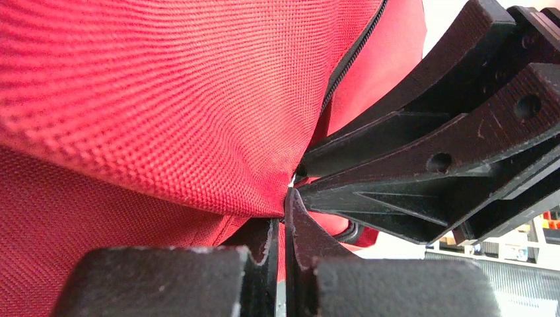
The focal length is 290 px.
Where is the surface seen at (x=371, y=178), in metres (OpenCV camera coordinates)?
(0.040, 0.008, 0.131)

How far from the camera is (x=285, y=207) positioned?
117mm

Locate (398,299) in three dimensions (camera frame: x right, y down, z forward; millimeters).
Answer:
(12, 15, 30)

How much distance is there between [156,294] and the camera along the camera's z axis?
3.0cm

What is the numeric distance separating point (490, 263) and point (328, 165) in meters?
3.858

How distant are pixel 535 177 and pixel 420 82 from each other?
2.28 inches

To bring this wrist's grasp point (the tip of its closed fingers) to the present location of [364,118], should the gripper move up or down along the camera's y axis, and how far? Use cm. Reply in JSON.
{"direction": "up", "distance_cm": 4.0}

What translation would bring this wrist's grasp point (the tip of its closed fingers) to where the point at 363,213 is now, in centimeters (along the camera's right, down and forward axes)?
(4.6, 1.2, 1.2)

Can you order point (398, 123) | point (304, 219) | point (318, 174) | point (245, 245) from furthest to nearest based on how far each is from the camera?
1. point (318, 174)
2. point (398, 123)
3. point (304, 219)
4. point (245, 245)

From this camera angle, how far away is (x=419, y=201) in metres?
0.142

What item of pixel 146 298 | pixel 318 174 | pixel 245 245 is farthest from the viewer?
pixel 318 174

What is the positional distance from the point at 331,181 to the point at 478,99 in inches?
2.89

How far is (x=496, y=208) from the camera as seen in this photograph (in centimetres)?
13.1

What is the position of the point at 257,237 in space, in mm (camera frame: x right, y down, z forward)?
(-8, 23, 86)

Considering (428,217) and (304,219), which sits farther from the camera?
(428,217)

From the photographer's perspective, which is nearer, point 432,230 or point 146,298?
point 146,298

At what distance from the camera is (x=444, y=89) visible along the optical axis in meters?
0.124

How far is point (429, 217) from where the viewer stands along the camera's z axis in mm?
139

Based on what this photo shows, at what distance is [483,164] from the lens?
0.099m

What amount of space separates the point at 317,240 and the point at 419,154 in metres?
0.063

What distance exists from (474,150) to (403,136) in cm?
4.5

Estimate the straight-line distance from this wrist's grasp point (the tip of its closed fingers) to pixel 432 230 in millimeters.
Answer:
82

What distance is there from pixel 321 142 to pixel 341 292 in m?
0.131

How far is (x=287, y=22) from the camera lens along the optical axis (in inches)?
4.97

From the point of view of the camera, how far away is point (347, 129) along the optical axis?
152 millimetres

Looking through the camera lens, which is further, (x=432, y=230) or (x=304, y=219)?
(x=432, y=230)

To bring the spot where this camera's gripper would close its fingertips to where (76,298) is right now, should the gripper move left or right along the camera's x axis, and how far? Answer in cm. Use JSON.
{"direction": "left", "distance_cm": 2.1}
